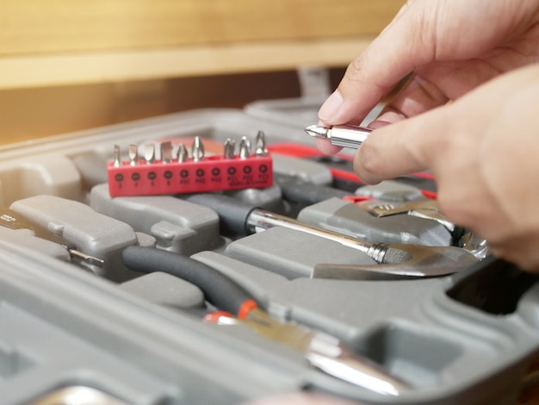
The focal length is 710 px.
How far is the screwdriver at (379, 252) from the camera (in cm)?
50.4
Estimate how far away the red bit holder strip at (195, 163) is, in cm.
60.0
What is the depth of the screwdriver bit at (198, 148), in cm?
61.0
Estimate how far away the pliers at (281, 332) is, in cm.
37.7
